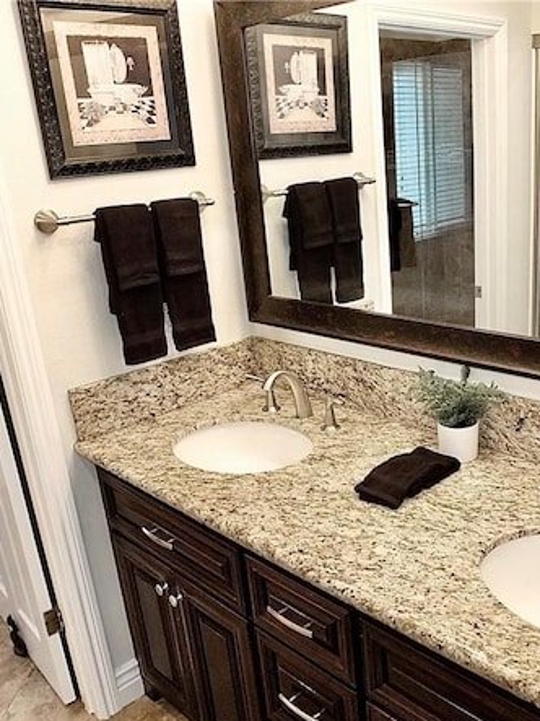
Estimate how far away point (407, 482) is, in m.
1.548
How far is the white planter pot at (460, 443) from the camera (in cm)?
164.8
